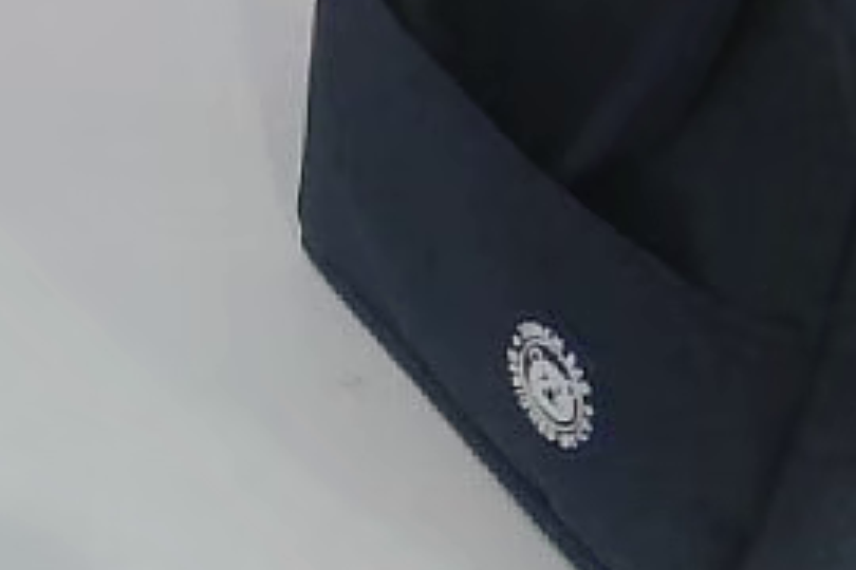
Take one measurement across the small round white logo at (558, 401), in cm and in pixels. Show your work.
True span ≈ 3.3 cm
Opposite edges: (521, 326), (580, 445)
Apparent span = sqrt((580 - 521)^2 + (445 - 326)^2) = 133 px
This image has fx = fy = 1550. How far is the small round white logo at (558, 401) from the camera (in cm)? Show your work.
Depth = focal length * true span / apparent span = 1550 * 3.3 / 133 = 38.5 cm
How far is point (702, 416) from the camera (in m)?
0.344
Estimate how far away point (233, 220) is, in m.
0.521
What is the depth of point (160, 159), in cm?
54.2
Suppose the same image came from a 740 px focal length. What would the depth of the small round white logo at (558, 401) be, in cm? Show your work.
Depth = focal length * true span / apparent span = 740 * 3.3 / 133 = 18.4 cm
